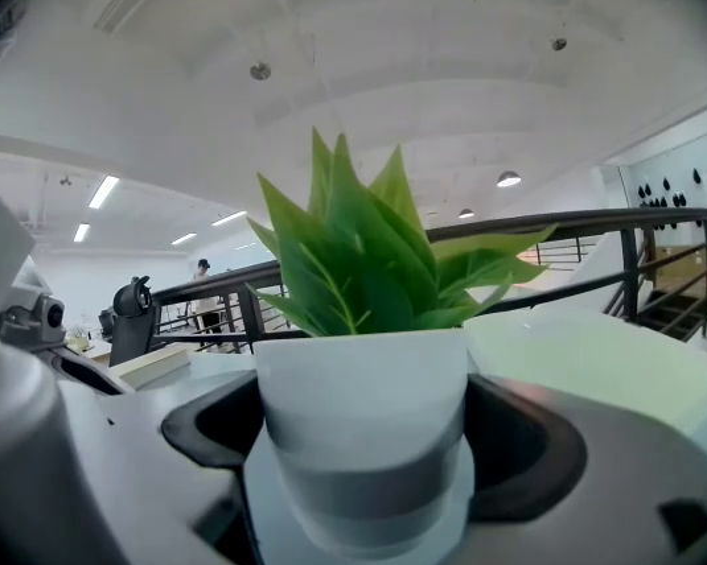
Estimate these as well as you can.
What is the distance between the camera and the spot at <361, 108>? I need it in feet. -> 8.9 ft.
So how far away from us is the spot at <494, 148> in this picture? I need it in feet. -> 11.6 ft.
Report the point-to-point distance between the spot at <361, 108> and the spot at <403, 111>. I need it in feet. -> 2.5 ft.
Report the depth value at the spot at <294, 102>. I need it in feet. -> 7.8 ft.
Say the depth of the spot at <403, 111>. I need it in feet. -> 9.1 ft.
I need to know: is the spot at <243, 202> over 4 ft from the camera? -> Yes.
